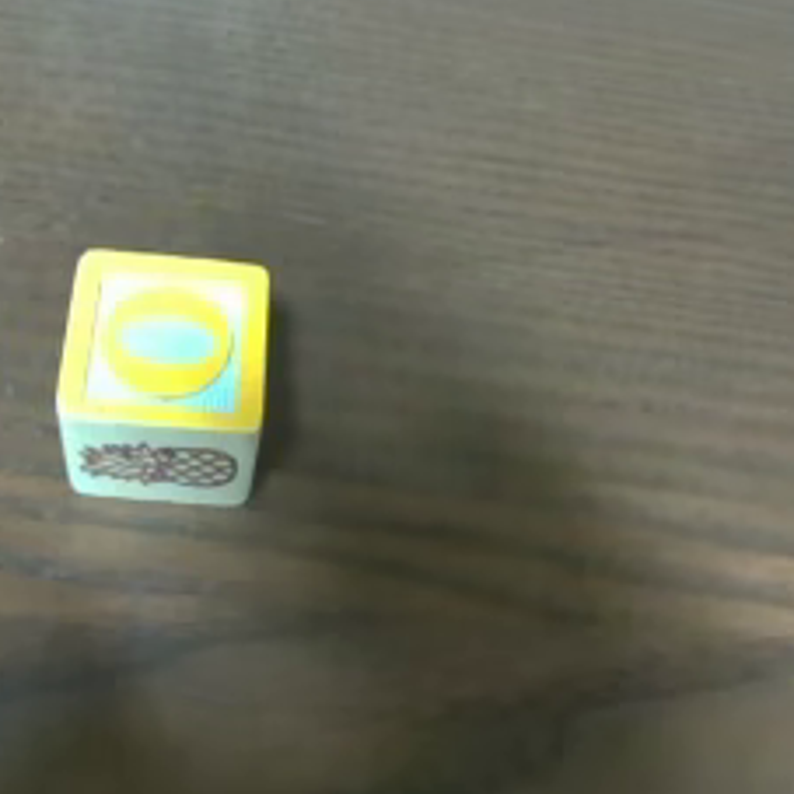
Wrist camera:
Width-wise, the block @ (166,358) comes in at 3.0cm.
In camera coordinates, the block @ (166,358) has a depth of 17.1cm.
